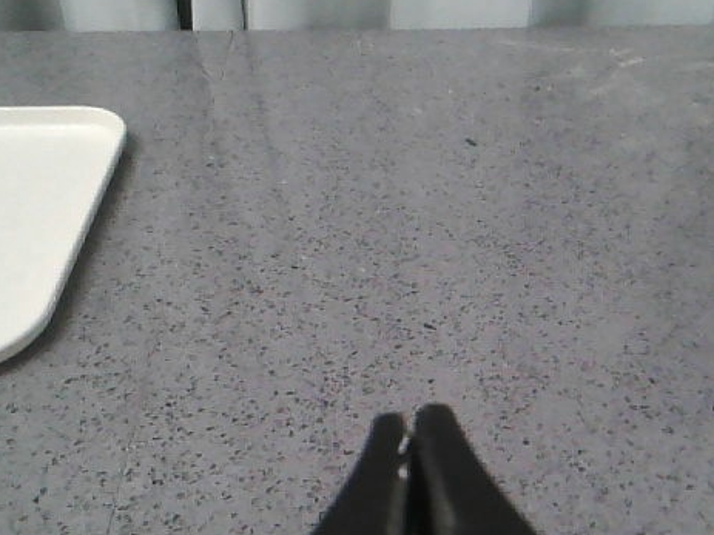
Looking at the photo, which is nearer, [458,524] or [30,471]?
[458,524]

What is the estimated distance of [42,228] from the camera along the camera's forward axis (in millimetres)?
404

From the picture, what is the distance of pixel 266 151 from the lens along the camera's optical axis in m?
0.470

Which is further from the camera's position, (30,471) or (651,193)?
(651,193)

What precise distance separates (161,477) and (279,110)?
0.290m

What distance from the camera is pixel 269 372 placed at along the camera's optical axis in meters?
0.327

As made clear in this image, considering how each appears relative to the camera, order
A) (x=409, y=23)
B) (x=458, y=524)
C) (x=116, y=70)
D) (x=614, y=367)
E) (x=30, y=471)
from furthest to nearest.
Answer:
(x=409, y=23) → (x=116, y=70) → (x=614, y=367) → (x=30, y=471) → (x=458, y=524)

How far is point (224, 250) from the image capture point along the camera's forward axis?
39.3cm

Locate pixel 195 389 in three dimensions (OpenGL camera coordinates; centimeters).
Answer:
(-6.6, -5.0, -32.0)

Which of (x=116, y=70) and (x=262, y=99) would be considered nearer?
(x=262, y=99)

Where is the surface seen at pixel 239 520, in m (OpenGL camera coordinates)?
(-0.041, -0.089, -0.272)

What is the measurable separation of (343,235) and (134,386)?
133 millimetres

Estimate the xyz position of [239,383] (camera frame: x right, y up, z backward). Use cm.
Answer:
(-4.9, -4.8, -32.2)

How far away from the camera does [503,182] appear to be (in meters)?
0.439

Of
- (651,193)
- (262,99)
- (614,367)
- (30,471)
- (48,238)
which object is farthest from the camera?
(262,99)

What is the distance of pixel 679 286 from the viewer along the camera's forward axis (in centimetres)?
36.5

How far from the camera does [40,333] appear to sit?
347mm

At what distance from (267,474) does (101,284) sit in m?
0.142

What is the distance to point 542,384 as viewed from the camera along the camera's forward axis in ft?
1.041

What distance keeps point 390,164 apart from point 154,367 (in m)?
0.196

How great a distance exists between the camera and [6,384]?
1.065ft

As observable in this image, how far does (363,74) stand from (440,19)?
0.394ft

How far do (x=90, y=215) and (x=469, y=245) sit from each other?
0.638ft
